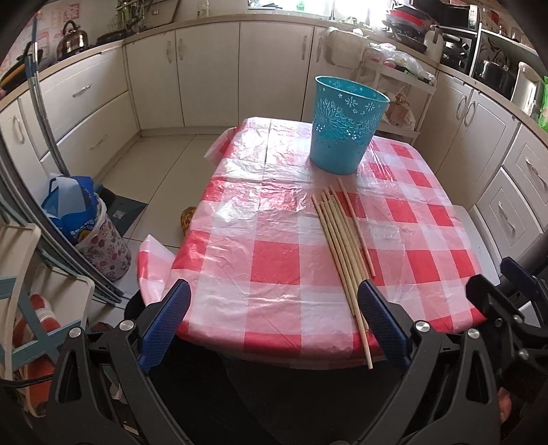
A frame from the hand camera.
Give the depth of the surface at (197, 116) relative to the camera. I need it in cm. Number only.

113.6

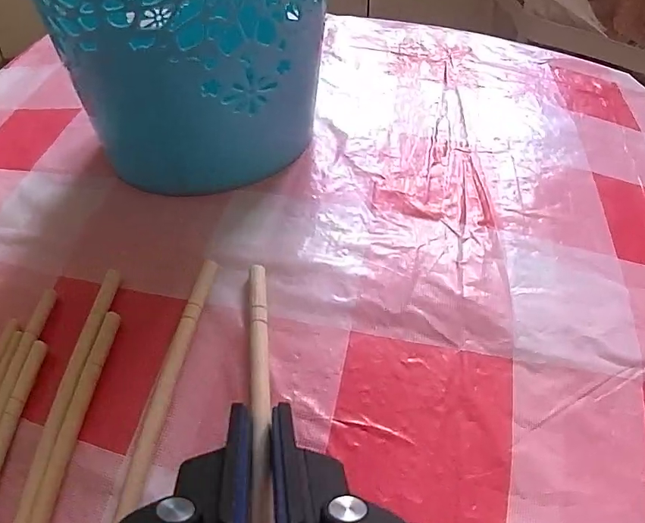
Give the depth of the surface at (252, 151) relative to the camera. I need it in cm. Number only.

17.7

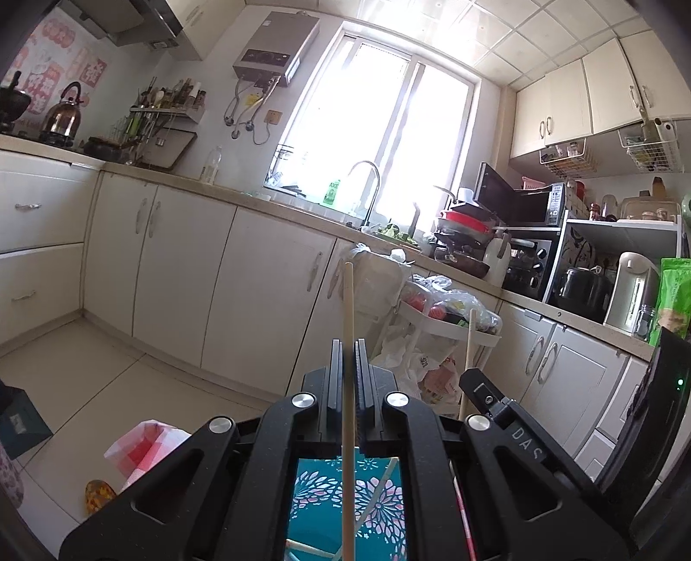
Give the depth of the surface at (198, 245) relative to the camera. I need it in cm. Number only.

85.7

